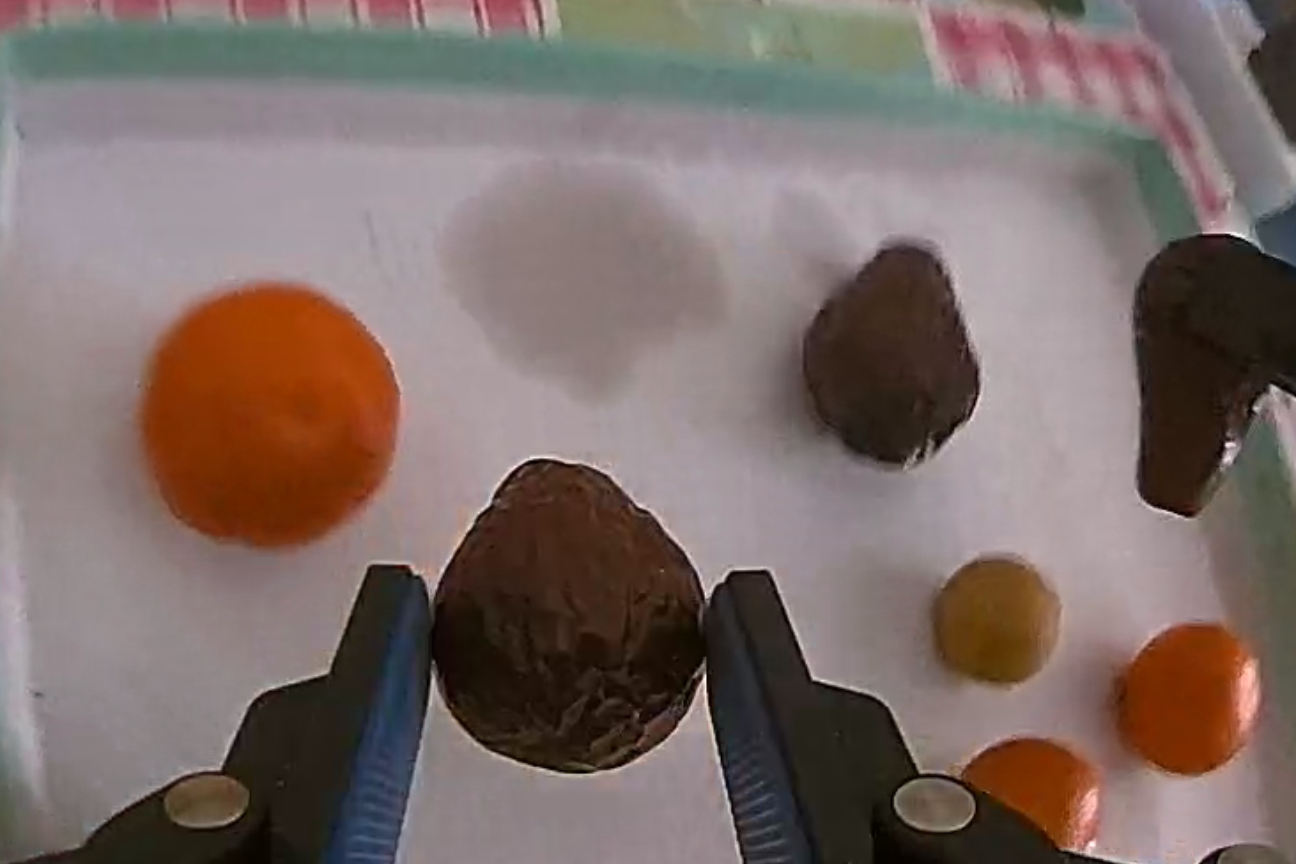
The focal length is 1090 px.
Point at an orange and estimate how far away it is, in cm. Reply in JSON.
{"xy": [266, 393], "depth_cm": 14.6}
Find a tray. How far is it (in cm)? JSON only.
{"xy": [590, 257], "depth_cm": 21.6}
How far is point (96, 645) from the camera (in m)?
0.150
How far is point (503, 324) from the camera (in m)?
0.202
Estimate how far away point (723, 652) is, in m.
0.102
